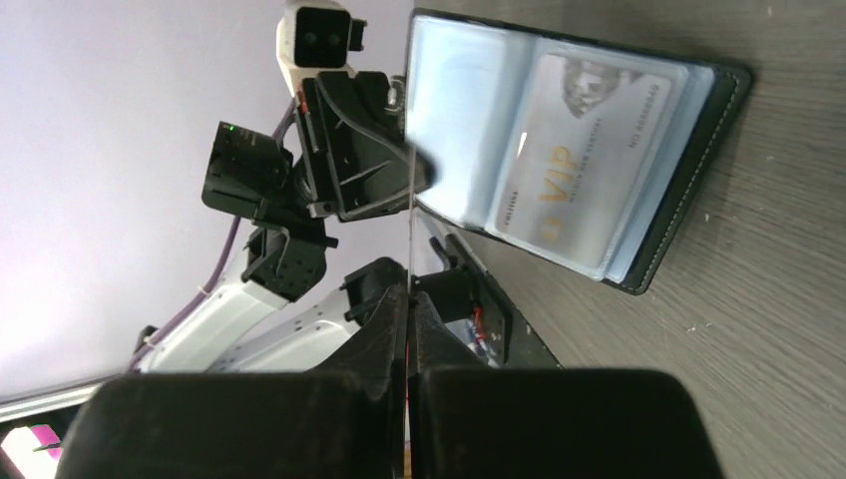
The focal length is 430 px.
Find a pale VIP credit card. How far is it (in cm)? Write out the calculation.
Pixel: (595, 102)
Edge pixels: (549, 258), (610, 60)
Apparent size = sqrt((610 - 549)^2 + (258 - 60)^2) = 207 px
Physical size: about 8.9 cm
Depth = focal length * physical size / apparent size = 430 * 8.9 / 207 = 18.5 cm
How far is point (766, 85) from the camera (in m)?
0.148
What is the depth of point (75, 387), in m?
0.731
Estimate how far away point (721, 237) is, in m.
0.177
